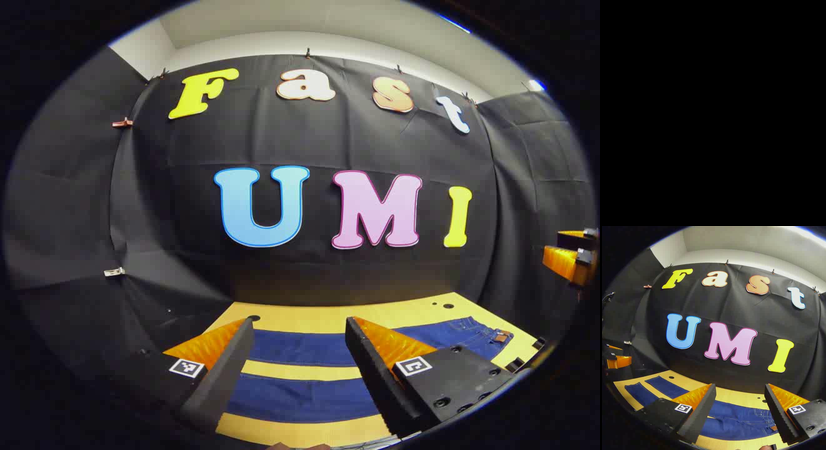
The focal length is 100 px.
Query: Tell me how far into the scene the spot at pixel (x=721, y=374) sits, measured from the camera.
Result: 759 mm
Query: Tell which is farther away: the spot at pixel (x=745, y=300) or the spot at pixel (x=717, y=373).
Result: The spot at pixel (x=717, y=373)
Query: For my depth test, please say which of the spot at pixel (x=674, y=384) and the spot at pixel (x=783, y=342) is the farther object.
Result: The spot at pixel (x=674, y=384)
